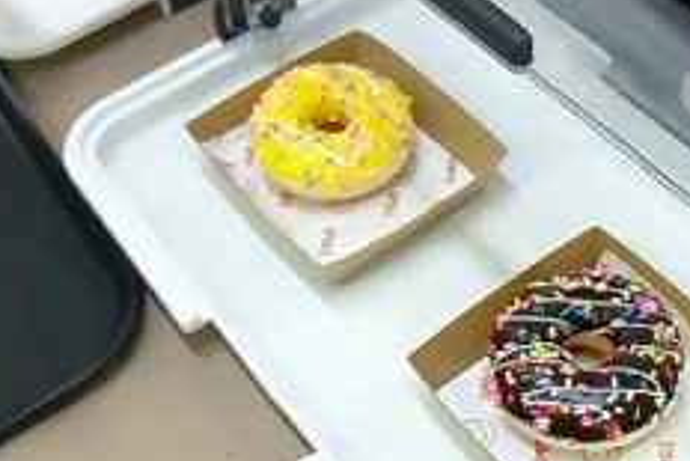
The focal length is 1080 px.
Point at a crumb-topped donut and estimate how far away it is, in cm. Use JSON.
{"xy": [587, 346], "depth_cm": 49.6}
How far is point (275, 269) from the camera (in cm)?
58.1
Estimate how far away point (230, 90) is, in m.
0.67
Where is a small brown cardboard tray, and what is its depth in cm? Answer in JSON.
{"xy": [343, 239], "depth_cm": 58.5}
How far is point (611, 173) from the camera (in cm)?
60.9
